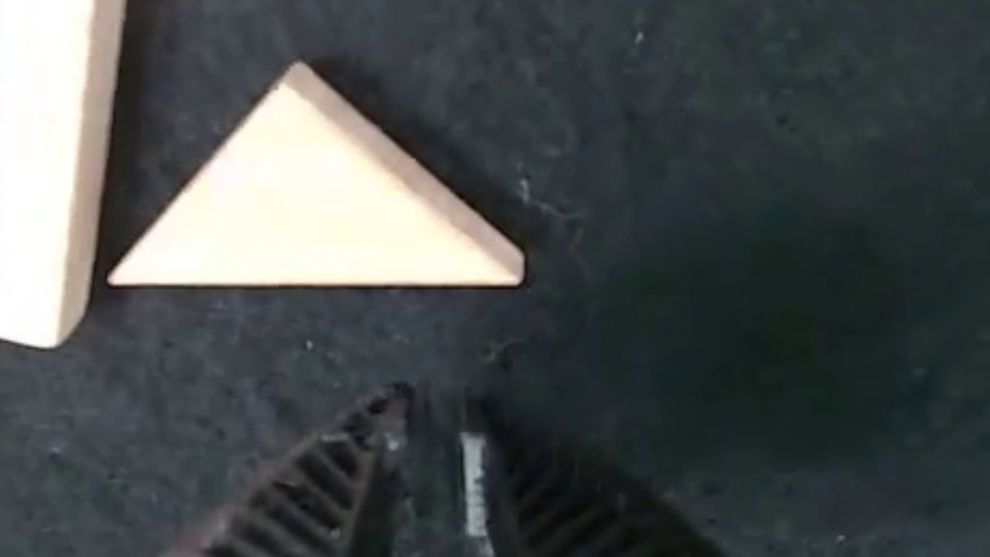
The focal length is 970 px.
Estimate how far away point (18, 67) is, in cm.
10.7
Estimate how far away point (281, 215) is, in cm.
11.0
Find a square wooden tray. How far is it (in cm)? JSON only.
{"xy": [61, 41], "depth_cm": 10.5}
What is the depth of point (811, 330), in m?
0.125
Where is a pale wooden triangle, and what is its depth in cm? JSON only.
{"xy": [318, 198], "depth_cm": 10.9}
